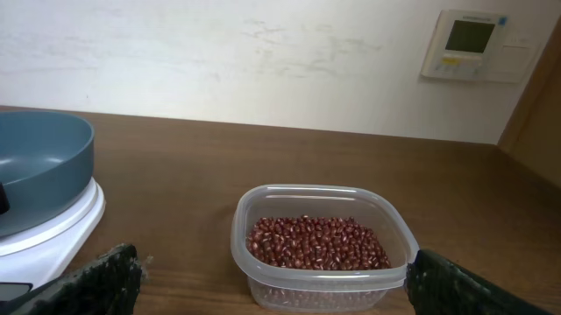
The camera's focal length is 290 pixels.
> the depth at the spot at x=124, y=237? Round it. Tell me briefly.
Approximately 31 cm.
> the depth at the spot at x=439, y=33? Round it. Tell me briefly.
Approximately 54 cm.
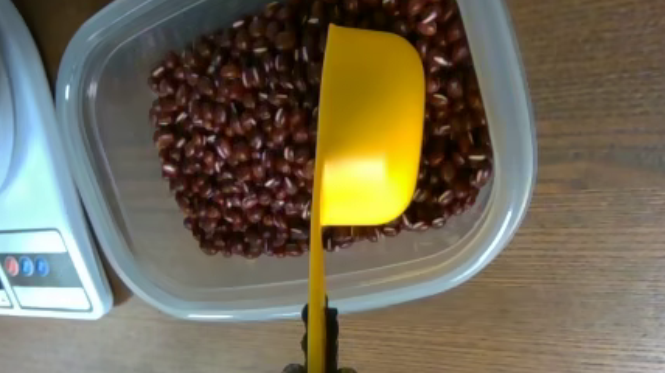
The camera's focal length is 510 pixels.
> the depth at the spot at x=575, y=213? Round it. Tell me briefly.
Approximately 20 cm.
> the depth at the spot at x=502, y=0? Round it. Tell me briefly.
Approximately 19 cm.
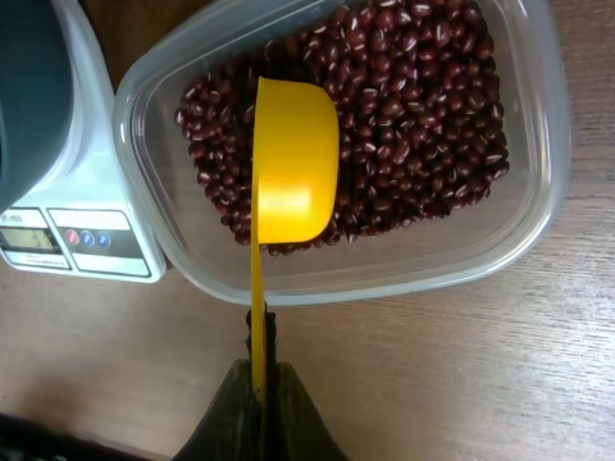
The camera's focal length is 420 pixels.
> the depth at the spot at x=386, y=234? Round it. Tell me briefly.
Approximately 24 cm.
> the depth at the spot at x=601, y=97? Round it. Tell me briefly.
Approximately 18 cm.
